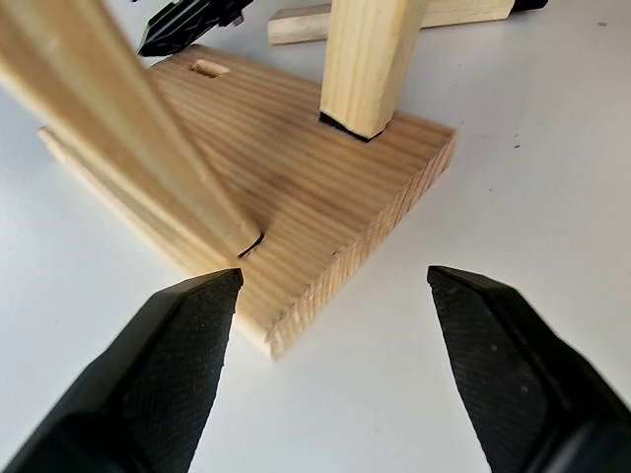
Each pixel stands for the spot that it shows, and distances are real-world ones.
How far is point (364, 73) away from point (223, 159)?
3.57 inches

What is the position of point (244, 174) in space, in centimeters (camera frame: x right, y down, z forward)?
(-4.5, -4.5, 16.7)

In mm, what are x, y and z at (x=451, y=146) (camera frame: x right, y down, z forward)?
(71, -62, 169)

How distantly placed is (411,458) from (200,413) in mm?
72

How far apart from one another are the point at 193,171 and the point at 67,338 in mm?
110

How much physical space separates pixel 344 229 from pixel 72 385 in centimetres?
10.9

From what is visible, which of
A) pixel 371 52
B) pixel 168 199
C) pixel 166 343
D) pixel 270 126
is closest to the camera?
pixel 166 343

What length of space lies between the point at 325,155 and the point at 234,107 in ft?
0.284

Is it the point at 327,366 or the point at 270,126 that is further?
the point at 270,126

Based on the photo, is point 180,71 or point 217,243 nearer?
point 217,243

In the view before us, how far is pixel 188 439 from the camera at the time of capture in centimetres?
6.8

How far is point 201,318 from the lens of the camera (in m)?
0.075

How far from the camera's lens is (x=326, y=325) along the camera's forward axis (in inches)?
5.30

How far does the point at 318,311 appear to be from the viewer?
140 millimetres

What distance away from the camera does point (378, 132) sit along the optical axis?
17.3cm

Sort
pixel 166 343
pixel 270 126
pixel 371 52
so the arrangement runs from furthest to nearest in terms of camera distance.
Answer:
pixel 270 126 > pixel 371 52 > pixel 166 343

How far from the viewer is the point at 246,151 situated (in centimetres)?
17.9

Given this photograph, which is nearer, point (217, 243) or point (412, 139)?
point (217, 243)

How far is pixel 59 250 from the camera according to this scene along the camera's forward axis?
0.173m

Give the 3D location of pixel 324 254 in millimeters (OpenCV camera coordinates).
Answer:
(0, 0, 133)

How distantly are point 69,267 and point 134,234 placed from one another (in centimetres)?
3.7

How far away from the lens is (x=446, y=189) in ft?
0.544

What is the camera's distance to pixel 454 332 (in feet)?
0.271
